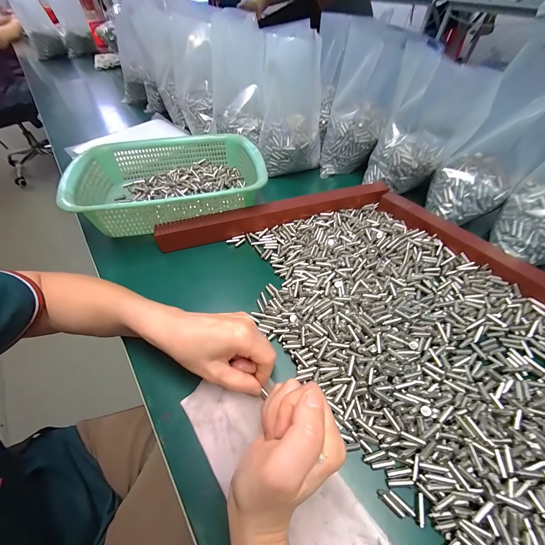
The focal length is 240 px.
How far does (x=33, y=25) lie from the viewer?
100.7 centimetres

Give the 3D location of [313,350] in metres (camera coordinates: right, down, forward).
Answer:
(0.045, 0.086, 0.261)

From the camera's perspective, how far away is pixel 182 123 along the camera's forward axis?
0.660 meters

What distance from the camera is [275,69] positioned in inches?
17.24

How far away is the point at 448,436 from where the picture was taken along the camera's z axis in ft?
0.701

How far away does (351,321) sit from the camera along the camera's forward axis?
0.878 ft

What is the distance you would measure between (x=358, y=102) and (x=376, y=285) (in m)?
0.344

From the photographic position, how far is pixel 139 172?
476 mm

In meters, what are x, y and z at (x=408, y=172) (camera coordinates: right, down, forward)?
(0.238, -0.175, 0.414)

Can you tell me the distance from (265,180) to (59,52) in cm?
146.0

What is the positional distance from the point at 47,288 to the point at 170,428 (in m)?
0.204

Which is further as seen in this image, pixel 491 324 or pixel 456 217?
pixel 456 217

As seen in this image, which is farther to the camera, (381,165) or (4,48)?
(4,48)

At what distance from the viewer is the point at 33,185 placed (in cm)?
185.9

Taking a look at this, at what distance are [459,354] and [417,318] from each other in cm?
5.7

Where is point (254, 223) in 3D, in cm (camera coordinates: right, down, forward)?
(-2.9, -8.0, 38.5)

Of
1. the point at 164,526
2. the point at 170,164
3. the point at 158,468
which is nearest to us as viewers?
the point at 164,526

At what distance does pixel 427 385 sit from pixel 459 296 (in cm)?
14.4

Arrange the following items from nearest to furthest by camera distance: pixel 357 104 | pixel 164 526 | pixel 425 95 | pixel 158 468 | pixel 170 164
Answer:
pixel 164 526, pixel 158 468, pixel 425 95, pixel 357 104, pixel 170 164

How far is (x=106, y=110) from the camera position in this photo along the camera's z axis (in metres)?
1.400

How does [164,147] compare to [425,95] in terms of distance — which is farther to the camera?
[164,147]

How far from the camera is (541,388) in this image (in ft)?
0.791

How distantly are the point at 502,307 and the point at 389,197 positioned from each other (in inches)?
8.77
